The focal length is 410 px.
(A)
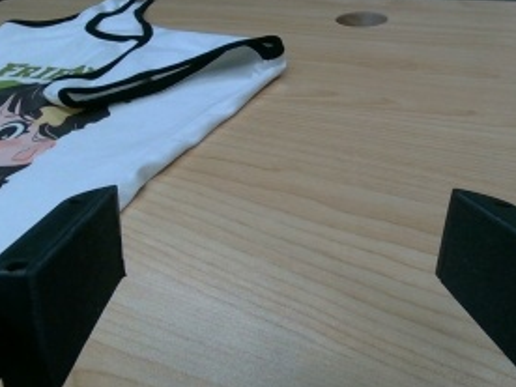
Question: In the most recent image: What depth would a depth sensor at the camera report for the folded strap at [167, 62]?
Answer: 30.4 cm

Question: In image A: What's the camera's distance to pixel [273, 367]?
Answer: 13.3 cm

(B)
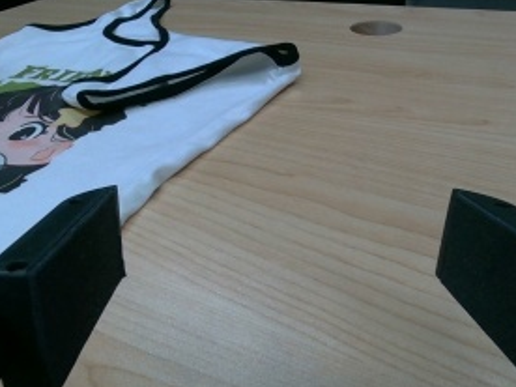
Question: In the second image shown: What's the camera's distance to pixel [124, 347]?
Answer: 14.3 cm

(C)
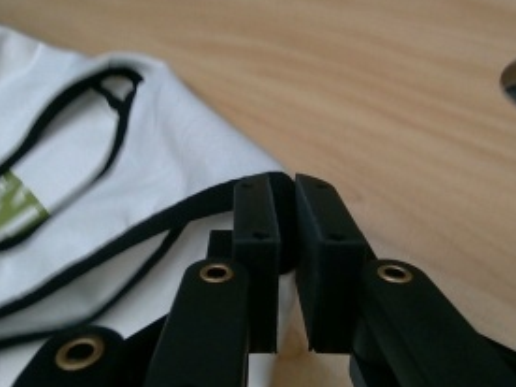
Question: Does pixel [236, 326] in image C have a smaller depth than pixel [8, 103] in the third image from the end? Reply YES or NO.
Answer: YES

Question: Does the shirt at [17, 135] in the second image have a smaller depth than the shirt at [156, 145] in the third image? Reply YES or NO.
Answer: NO

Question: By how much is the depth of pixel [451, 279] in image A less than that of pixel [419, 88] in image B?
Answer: 19.0 cm

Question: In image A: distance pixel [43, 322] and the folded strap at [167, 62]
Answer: 27.0 cm

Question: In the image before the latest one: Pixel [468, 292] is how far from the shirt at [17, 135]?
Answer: 28.1 cm

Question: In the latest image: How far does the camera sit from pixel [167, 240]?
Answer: 16.0 cm

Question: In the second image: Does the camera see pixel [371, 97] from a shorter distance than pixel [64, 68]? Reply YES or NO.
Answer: YES

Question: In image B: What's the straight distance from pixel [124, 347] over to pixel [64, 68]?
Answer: 31.0 cm

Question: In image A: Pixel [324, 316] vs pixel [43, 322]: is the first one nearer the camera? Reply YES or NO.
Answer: NO

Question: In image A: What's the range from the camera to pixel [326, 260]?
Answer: 16.5 cm

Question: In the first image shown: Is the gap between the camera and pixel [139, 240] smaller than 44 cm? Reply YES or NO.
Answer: YES

